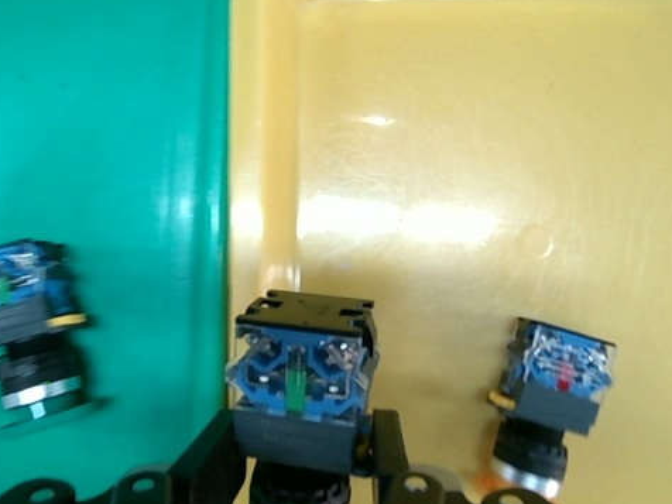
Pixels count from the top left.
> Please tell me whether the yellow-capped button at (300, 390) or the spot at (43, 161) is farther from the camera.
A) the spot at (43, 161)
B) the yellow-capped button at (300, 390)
A)
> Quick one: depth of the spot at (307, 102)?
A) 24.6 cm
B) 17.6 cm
A)
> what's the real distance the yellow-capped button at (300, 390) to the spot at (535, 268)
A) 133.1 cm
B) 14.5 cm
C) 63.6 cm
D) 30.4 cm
B)
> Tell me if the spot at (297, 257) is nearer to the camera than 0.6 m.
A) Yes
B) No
A)
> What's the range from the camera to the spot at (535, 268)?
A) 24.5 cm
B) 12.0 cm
A)
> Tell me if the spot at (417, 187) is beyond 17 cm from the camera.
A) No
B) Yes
B)
